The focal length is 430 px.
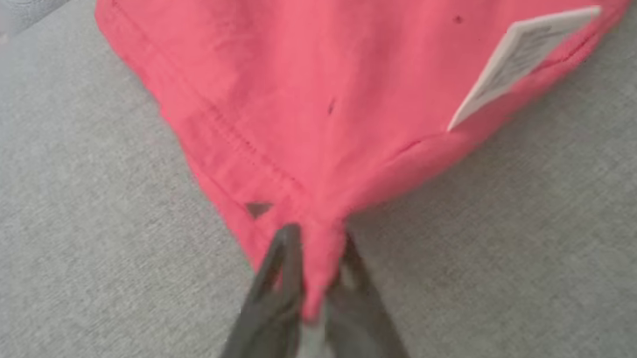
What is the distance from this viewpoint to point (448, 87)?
0.145 metres

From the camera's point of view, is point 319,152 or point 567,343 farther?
point 319,152

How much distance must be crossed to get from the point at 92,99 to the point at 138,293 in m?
0.119

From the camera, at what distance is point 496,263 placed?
12.6 cm

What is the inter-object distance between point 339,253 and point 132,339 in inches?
3.47

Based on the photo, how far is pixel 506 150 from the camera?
0.144m

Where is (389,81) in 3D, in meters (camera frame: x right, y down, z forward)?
(0.025, -0.034, 0.152)

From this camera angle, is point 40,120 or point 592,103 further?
point 40,120

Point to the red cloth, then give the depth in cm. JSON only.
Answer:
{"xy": [364, 39], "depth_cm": 16.4}

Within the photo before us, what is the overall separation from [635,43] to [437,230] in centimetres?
10.3

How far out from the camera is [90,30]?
0.265 meters

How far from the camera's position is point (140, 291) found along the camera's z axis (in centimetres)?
14.6

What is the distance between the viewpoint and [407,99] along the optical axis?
0.477ft

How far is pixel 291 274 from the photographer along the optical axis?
3.38 inches

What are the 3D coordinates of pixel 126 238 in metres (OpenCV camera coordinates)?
(-0.073, 0.023, 0.160)

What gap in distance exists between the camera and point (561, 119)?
146 millimetres

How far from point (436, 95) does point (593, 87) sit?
0.186 ft

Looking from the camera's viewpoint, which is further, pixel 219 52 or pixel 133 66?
pixel 133 66
